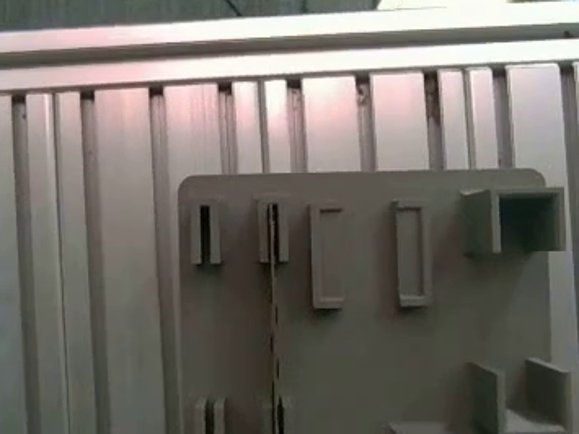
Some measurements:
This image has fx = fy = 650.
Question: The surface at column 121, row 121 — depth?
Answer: 36.9 centimeters.

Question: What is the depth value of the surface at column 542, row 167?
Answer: 38.1 centimeters.

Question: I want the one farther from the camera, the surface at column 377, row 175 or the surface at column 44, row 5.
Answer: The surface at column 44, row 5.

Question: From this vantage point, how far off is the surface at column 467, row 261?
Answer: 36.8 centimeters.

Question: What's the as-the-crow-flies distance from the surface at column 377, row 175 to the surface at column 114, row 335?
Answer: 17.4 centimeters.

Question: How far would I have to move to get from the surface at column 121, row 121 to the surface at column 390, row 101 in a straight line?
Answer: 15.5 centimeters.

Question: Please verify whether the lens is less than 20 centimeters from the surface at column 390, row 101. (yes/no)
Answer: No.

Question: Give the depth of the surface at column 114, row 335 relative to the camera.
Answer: 36.1 centimeters.

